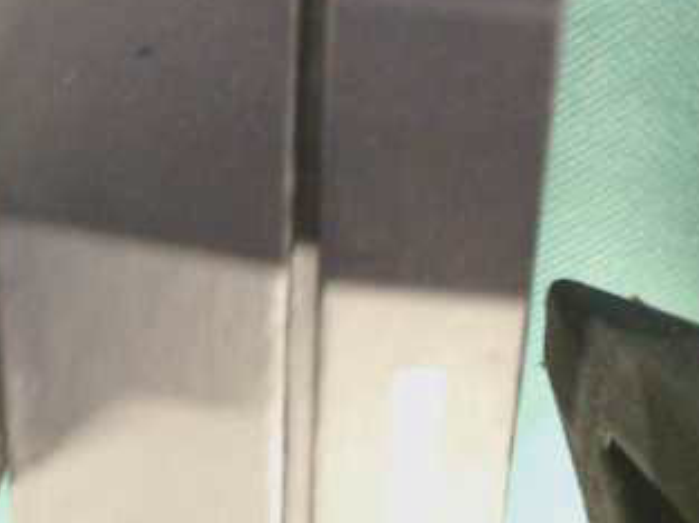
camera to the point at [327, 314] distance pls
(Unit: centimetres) around 13.8 cm
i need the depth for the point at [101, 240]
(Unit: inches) around 5.2 in
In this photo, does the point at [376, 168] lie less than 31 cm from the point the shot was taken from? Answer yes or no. yes
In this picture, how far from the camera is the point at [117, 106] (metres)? around 0.128 m
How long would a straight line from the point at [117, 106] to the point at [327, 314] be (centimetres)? around 2.8 cm
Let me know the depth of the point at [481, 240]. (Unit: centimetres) around 13.5 cm
